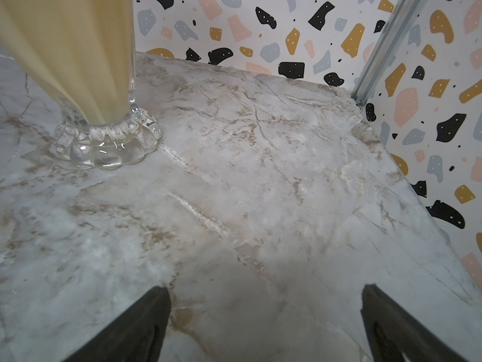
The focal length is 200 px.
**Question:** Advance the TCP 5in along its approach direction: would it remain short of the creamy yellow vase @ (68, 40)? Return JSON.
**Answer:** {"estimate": false}

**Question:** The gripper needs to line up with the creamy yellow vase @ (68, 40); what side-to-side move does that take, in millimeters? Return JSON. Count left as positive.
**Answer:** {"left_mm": 123}

